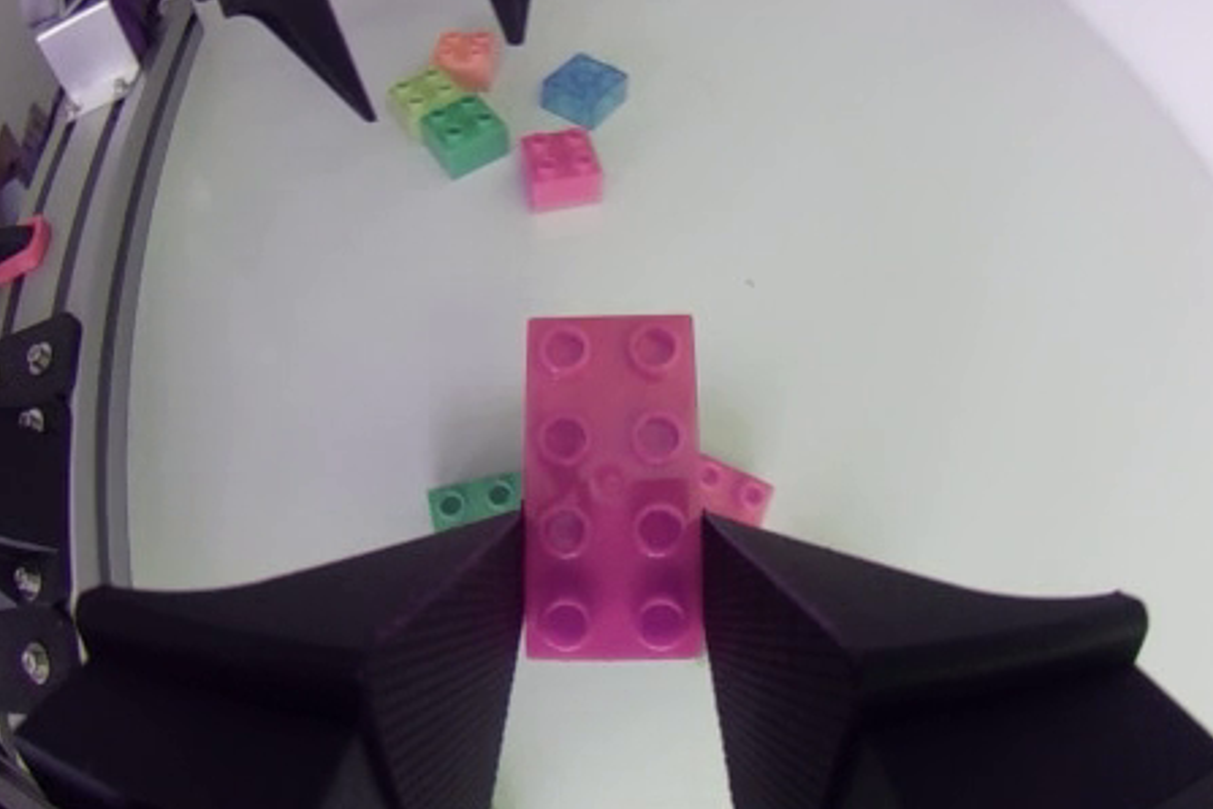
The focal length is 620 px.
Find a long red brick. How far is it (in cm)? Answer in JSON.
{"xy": [614, 481], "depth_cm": 10.5}
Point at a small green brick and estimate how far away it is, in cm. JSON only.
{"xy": [476, 498], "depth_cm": 19.1}
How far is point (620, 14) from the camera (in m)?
0.343
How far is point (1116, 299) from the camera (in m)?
0.288
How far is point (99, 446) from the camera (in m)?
0.180
